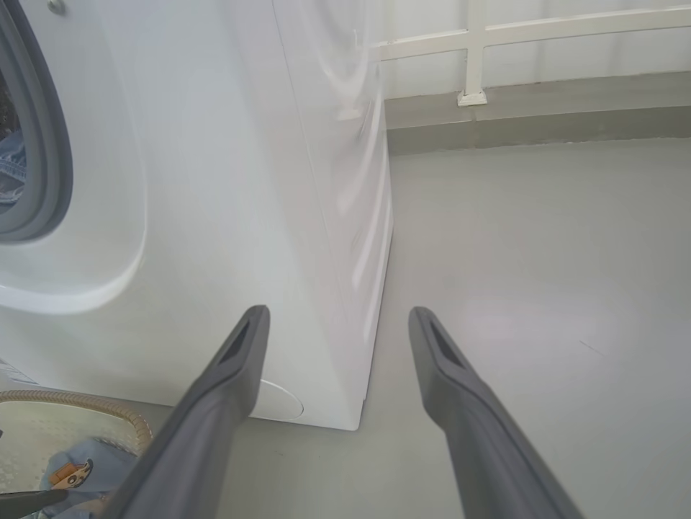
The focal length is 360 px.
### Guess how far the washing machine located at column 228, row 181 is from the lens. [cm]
20.0 cm

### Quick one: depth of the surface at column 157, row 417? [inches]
17.6 in

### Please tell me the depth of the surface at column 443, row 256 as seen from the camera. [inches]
25.2 in

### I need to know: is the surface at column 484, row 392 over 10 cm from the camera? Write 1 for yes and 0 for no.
0

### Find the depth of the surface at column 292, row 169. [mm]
216 mm

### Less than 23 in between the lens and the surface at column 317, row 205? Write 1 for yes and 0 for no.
1

